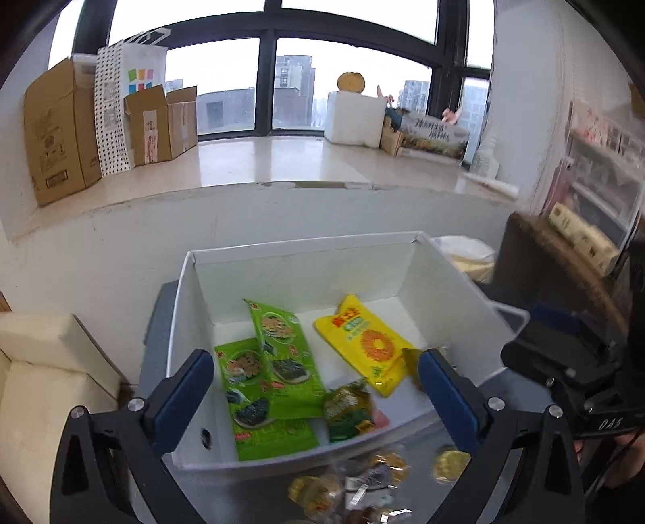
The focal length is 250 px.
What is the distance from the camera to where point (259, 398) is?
223mm

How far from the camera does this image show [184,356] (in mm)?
169

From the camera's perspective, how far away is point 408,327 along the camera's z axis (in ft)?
1.093

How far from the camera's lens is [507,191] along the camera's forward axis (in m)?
0.552

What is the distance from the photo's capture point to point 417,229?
494 mm

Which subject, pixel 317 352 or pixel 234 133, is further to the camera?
pixel 234 133

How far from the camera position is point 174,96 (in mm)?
535

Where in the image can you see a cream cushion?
[48,363]

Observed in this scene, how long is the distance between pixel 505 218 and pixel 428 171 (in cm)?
26.4

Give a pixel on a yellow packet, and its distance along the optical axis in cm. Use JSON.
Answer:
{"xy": [371, 347], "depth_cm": 28.2}

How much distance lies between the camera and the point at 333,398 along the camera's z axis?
0.206 m

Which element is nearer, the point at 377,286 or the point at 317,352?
the point at 317,352

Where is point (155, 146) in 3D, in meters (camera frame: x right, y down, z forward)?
(-0.420, -0.343, 0.472)

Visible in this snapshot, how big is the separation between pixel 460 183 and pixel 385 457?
2.111ft

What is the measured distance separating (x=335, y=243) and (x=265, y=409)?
193 millimetres

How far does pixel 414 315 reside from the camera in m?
0.339

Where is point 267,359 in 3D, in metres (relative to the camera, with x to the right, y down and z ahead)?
(-0.049, 0.077, 0.226)

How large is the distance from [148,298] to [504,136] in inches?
43.31

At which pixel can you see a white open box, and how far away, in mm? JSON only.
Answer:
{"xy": [444, 282], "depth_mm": 273}

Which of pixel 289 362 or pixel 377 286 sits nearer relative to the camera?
pixel 289 362
